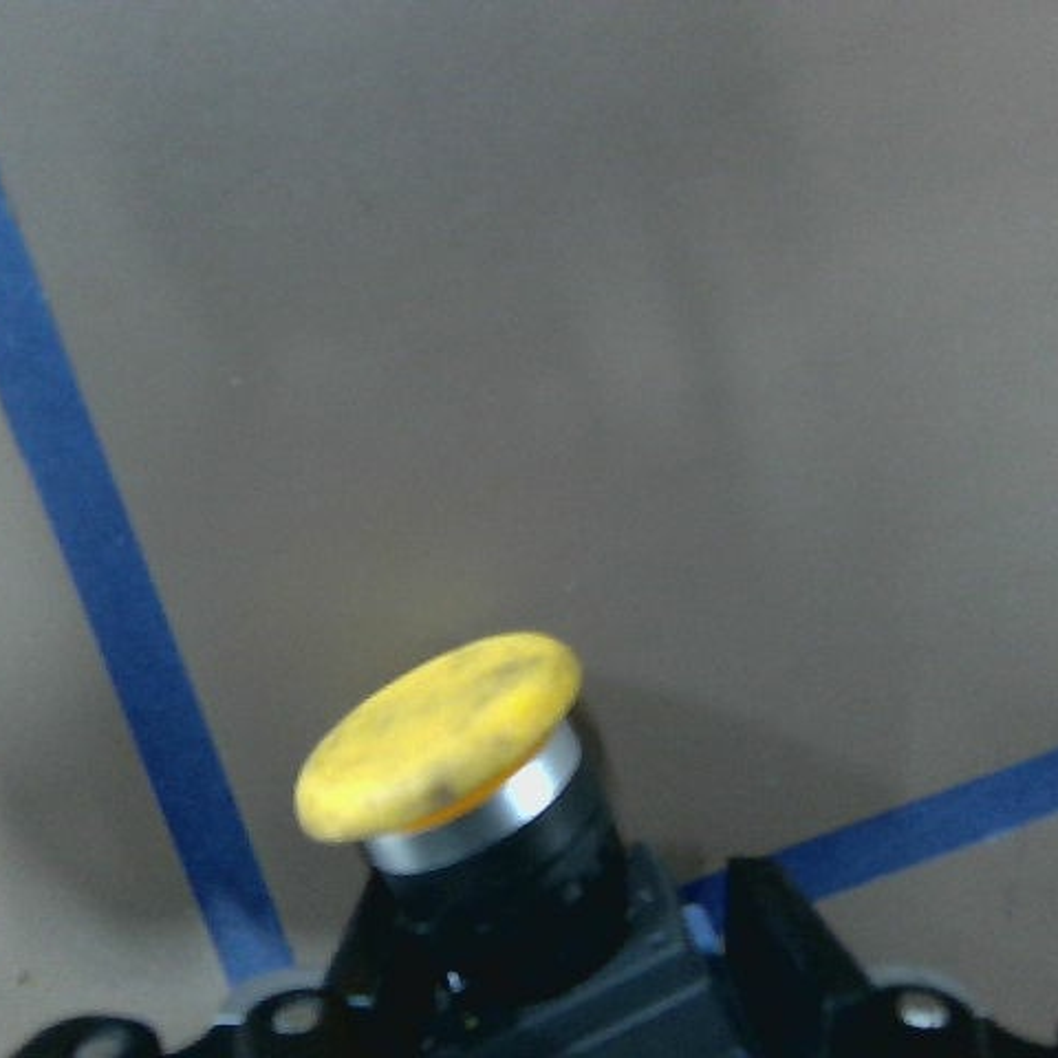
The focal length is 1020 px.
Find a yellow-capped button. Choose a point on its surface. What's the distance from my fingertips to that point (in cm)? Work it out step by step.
Where the fingertips would meet: pixel (584, 899), depth ~ 16.0 cm
Yellow-capped button: pixel (435, 743), depth ~ 12.4 cm
Ahead = object depth - fingertip depth = 12.4 - 16.0 = -3.6 cm
Right of the fingertips ~ -2.1 cm
Down from the fingertips ~ -3.2 cm
Distance = sqrt(ahead**2 + right**2 + down**2) = sqrt((-3.6)**2 + (-2.1)**2 + (-3.2)**2) = 5.3 cm
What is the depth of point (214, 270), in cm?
13.6
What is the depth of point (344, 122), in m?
0.134
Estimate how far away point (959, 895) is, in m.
0.159
